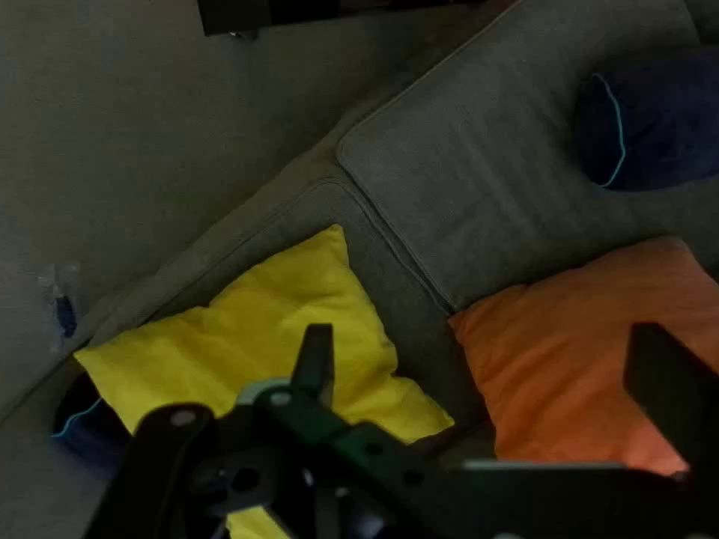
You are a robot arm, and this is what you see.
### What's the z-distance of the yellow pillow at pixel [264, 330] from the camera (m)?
0.808

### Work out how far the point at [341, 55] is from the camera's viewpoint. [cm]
132.5

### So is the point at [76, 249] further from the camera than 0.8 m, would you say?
yes

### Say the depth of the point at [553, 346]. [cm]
78.4

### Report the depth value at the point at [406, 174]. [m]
0.862

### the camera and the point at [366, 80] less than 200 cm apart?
yes

